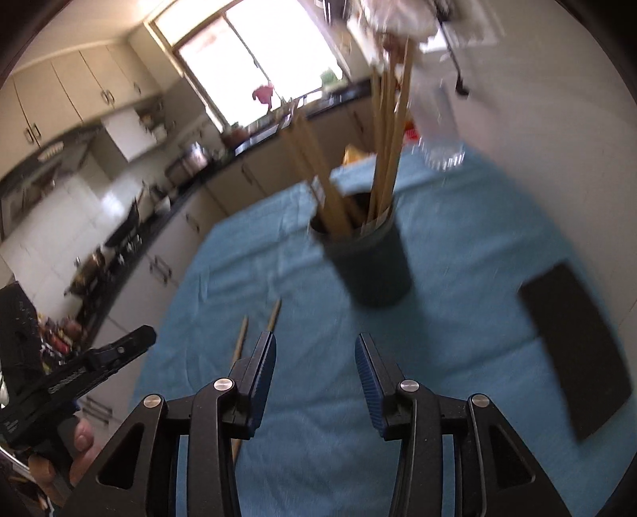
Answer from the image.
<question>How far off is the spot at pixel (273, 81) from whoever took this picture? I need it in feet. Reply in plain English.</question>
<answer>Roughly 4.8 feet.</answer>
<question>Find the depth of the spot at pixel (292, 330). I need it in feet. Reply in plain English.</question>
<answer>Looks like 0.9 feet.</answer>
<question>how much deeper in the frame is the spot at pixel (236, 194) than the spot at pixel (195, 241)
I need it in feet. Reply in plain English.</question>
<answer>0.7 feet more distance.</answer>
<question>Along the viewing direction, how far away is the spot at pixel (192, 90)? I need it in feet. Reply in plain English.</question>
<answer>Looks like 4.7 feet.</answer>
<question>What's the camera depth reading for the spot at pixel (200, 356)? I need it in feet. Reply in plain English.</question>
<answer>1.1 feet or so.</answer>
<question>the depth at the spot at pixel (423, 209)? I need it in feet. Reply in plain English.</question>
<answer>Around 1.0 feet.</answer>
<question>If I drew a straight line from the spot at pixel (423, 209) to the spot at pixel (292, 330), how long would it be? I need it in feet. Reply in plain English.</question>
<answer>About 0.8 feet, straight-line.</answer>
